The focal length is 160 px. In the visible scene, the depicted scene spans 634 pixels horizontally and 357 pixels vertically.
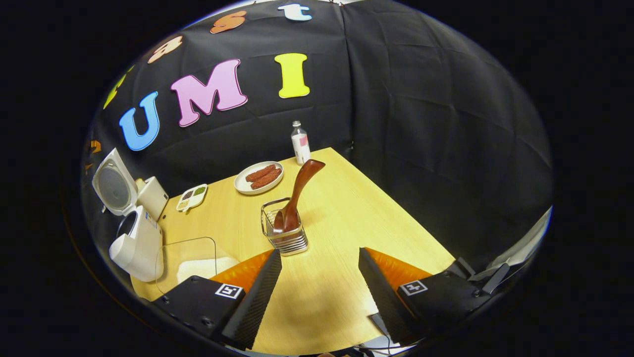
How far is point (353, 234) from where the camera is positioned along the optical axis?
33.3 centimetres

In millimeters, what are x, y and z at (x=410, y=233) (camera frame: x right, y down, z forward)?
(208, 132, 300)

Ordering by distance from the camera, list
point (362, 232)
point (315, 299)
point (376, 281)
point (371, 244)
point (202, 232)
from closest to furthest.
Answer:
point (376, 281) → point (315, 299) → point (371, 244) → point (362, 232) → point (202, 232)

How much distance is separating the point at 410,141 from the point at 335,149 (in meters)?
0.479

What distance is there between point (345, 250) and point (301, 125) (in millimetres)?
738

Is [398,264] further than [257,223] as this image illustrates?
No

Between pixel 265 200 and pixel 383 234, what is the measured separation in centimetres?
35.8

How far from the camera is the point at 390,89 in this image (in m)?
0.625

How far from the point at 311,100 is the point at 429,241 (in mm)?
861

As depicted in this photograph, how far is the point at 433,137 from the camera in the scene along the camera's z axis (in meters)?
0.556

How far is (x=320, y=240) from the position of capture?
33.5 cm

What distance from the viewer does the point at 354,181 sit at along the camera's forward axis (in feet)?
1.648

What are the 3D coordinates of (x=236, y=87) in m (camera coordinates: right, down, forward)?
(-0.381, -0.499, 0.548)

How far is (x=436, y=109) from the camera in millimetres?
480

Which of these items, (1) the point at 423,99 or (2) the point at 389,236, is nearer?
(2) the point at 389,236

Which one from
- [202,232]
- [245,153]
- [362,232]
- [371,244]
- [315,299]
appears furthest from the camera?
[245,153]

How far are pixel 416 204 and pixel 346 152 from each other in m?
0.588

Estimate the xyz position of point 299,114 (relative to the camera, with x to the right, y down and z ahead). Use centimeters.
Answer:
(-9.7, -40.4, 77.7)

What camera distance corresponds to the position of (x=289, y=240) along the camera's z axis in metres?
0.281

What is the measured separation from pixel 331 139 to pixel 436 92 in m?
0.682

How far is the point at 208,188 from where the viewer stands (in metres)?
0.604

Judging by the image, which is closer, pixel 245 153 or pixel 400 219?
pixel 400 219

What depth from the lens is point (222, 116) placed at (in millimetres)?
596
